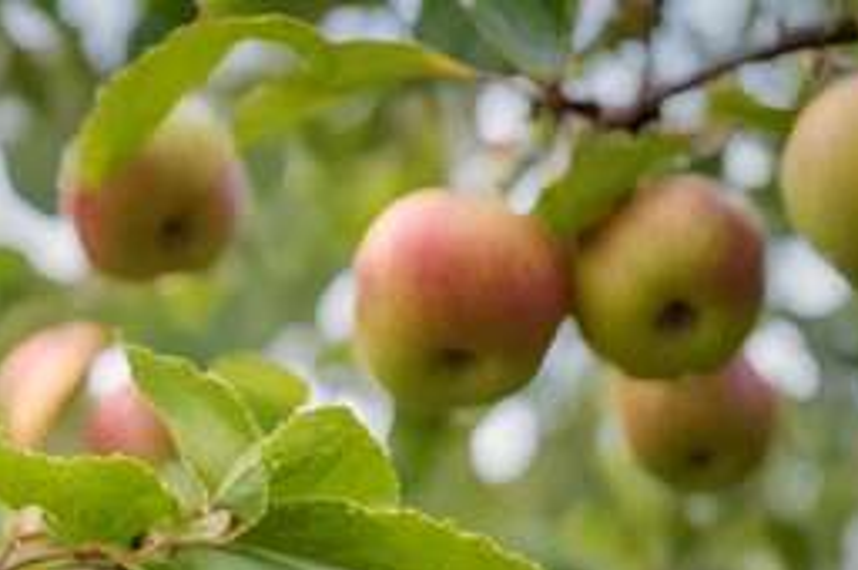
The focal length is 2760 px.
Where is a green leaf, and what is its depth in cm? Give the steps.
Location: (199, 62)
Opposite edges: (82, 125), (467, 68)
Size in pixels = √((467 − 82)² + (125 − 68)²) = 389 px
Actual size ≈ 11.0 cm
Distance = focal length × actual size ÷ size in pixels = 2760 × 11.0 ÷ 389 = 78.0 cm
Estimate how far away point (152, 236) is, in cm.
91.3
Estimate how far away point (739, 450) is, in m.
0.91
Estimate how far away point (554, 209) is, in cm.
77.8
